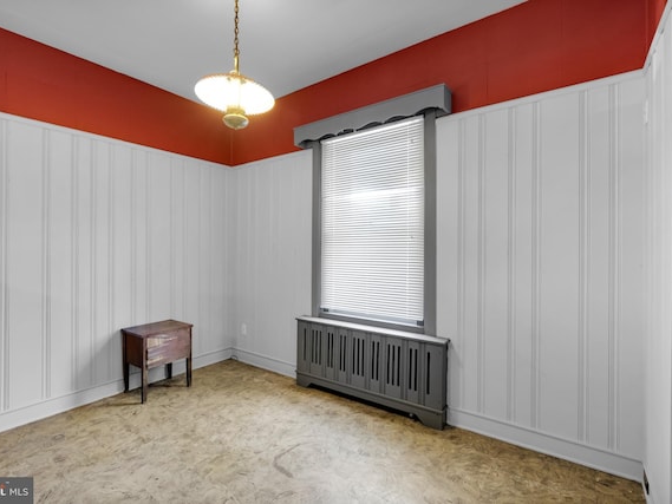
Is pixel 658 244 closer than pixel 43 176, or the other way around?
pixel 658 244

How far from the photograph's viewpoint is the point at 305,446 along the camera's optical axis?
7.58 feet

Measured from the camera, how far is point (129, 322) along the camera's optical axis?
3251mm

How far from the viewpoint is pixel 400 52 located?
2.91 meters

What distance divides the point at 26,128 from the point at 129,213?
0.95m

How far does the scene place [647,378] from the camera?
75.5 inches

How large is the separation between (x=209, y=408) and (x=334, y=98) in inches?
118

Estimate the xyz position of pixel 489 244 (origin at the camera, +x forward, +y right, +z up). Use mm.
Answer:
(2455, 1077, 50)

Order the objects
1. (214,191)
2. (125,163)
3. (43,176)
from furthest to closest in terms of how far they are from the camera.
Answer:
(214,191) > (125,163) > (43,176)

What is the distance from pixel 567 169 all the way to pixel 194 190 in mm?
3400

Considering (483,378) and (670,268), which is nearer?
(670,268)

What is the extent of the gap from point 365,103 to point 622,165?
6.42ft

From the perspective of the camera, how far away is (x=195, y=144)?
382 centimetres

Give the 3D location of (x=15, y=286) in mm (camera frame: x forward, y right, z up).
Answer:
(2555, -2405, -257)

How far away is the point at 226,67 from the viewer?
10.4 feet

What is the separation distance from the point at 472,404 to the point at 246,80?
2569mm

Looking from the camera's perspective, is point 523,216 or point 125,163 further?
point 125,163

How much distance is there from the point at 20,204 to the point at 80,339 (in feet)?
3.85

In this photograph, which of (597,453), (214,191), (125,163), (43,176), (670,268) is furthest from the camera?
(214,191)

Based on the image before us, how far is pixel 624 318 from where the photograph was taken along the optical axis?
6.70 ft

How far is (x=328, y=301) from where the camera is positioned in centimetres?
335

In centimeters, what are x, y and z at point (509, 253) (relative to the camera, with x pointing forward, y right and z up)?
(238, 118, -1)

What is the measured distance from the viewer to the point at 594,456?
2.11 m
